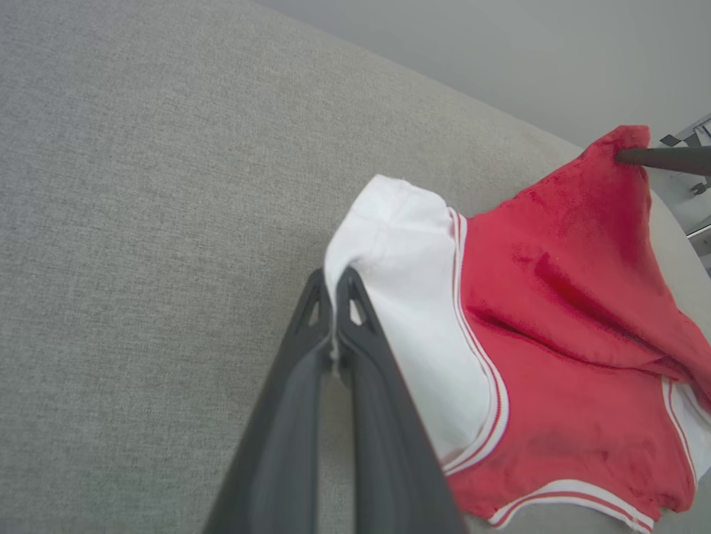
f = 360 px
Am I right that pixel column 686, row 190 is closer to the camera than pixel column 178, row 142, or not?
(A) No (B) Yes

(A) No

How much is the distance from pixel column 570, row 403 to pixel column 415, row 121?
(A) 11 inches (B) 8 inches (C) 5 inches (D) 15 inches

(A) 11 inches

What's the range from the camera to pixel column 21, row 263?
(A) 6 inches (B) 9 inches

(A) 6 inches

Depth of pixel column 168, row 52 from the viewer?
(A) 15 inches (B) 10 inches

(B) 10 inches

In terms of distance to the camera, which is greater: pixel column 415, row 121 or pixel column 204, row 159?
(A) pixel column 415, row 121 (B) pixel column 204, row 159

(A) pixel column 415, row 121

